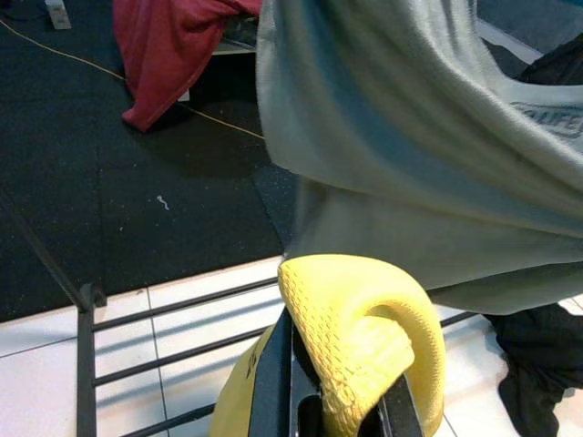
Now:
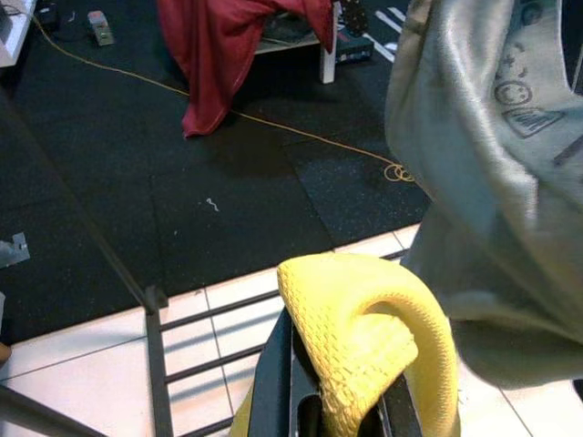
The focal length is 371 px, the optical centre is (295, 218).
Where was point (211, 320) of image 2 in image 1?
[152, 320]
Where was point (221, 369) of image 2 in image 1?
[158, 371]
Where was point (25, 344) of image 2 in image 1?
out of view
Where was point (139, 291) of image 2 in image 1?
[73, 289]
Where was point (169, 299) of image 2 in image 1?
[108, 298]
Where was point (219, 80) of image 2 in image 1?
[177, 76]
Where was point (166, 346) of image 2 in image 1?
[99, 347]
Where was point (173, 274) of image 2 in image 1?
[114, 272]
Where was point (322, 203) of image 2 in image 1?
[275, 207]
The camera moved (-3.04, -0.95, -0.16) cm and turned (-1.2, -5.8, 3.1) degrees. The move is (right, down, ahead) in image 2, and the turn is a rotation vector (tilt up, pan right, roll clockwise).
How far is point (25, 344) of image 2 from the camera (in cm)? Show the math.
In image 1: out of view, so can't triangulate
Depth ≈ 84.5 cm
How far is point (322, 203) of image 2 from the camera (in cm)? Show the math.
In image 1: (275, 207)
Lens distortion: small
Without the rotation = (275, 207) rotated by (1.2, 5.8, -3.1) degrees = (312, 199)
Parallax in x = 312 - 322 = -10 px
Pixels from centre = 312 - 295 = 17 px
Depth = (focal length × move right - pixels from centre × move ahead) / parallax = (371 × (-3.04) - 17 × (-0.16)) / (-10) = (-1127.84 - (-2.72)) / (-10) = -1125.12 / (-10) = 112.5 cm
